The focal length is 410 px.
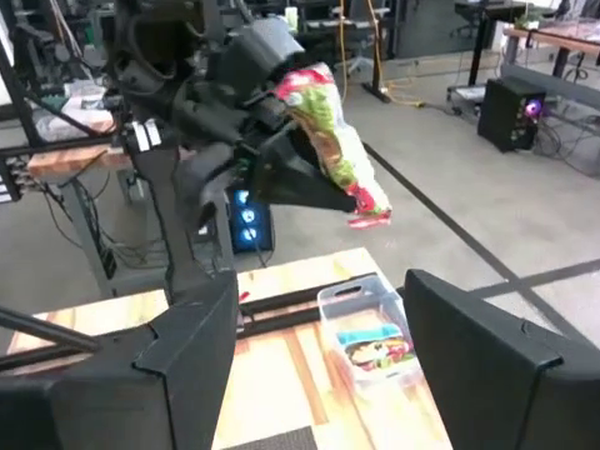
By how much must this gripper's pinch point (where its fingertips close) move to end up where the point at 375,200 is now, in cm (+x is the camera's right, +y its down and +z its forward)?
(4.6, -3.5, 18.2)

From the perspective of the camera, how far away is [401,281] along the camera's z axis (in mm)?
2139

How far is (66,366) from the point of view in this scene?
71.0cm

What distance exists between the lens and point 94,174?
1537mm

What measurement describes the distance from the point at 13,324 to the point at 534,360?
2.431 ft

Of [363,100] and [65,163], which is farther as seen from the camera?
[363,100]

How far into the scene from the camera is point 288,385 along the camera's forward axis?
0.682 meters

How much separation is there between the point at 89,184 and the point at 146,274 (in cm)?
50.9

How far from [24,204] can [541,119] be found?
4102mm

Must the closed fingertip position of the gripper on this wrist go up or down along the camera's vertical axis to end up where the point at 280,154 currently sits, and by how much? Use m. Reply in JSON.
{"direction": "up", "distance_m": 0.066}

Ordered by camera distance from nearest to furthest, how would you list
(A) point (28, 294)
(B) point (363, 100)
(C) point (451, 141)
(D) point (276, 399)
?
1. (D) point (276, 399)
2. (A) point (28, 294)
3. (C) point (451, 141)
4. (B) point (363, 100)

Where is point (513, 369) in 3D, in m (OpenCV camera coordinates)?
(0.034, 0.023, 0.066)

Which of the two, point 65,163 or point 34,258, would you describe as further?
point 34,258

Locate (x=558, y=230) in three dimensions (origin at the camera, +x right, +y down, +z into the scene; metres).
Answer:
(1.553, 0.033, 2.463)

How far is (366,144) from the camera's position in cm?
364.0

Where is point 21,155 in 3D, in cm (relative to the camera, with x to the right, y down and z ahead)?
(-107.2, -26.7, 152.6)

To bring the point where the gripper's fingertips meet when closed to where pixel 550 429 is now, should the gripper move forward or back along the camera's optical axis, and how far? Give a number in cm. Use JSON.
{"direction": "back", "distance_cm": 5.1}

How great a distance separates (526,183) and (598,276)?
102.4 cm

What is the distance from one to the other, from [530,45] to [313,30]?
198.3 cm

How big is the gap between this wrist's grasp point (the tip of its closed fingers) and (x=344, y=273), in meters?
0.810

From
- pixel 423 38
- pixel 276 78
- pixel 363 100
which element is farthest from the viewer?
pixel 423 38

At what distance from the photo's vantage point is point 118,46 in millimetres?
288

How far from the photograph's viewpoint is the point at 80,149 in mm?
1567

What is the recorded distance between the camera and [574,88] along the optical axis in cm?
298.9

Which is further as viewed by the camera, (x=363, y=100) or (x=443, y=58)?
(x=443, y=58)

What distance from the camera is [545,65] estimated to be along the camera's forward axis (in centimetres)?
380.3

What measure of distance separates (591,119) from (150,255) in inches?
129.42
